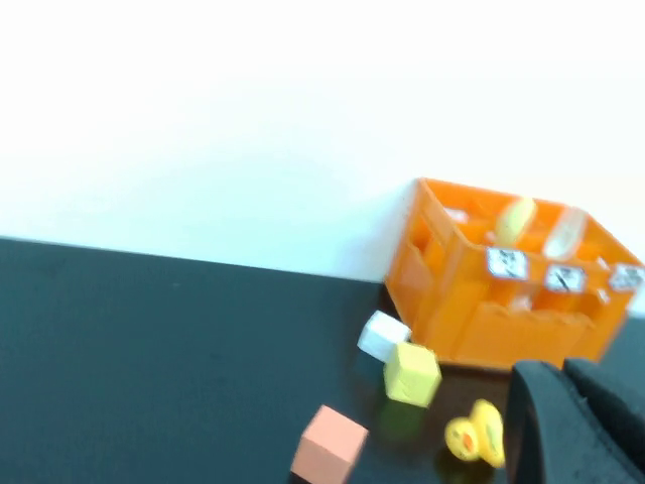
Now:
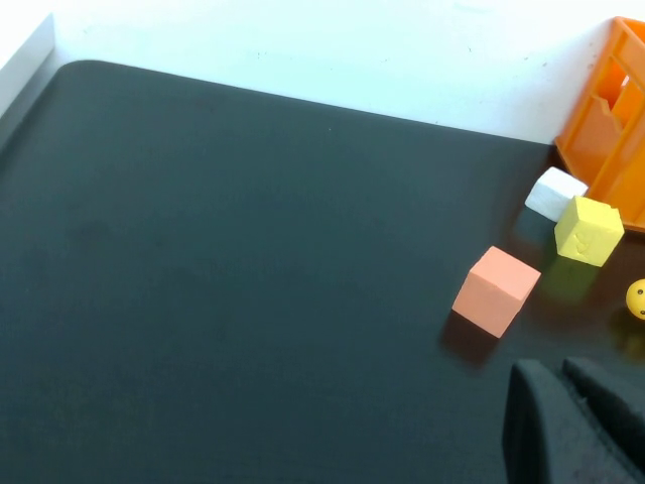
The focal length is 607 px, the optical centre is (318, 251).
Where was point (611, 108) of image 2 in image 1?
[422, 256]
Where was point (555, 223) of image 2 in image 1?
[384, 364]
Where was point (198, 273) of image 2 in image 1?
[33, 470]
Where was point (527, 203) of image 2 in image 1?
[359, 345]
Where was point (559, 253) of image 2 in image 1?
[389, 396]
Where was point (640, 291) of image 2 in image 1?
[455, 434]
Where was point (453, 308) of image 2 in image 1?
[291, 470]
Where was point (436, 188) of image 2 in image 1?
[279, 338]
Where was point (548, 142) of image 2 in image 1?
[378, 280]
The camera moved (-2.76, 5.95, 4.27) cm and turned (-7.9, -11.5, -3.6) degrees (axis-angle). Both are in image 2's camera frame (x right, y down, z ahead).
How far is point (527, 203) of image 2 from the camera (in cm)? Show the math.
Same point in image 1: (359, 345)
Lens distortion: small
Corrected for the turn = (359, 345) rotated by (7.9, 11.5, 3.6) degrees = (480, 268)
Parallax in y = 268 - 203 = 65 px
Pixels from centre = 268 - 251 = 17 px
Depth = (focal length * move down - pixels from centre * move ahead) / parallax = (607 * 5.95 - 17 * 4.27) / 65 = (3611.65 - 72.59) / 65 = 3539.06 / 65 = 54.4 cm
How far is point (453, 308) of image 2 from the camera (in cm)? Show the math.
Same point in image 1: (291, 470)
Lens distortion: small
Corrected for the turn = (291, 470) rotated by (7.9, 11.5, 3.6) degrees = (402, 382)
Parallax in y = 382 - 308 = 74 px
Pixels from centre = 382 - 251 = 131 px
Depth = (focal length * move down - pixels from centre * move ahead) / parallax = (607 * 5.95 - 131 * 4.27) / 74 = (3611.65 - 559.37) / 74 = 3052.28 / 74 = 41.2 cm
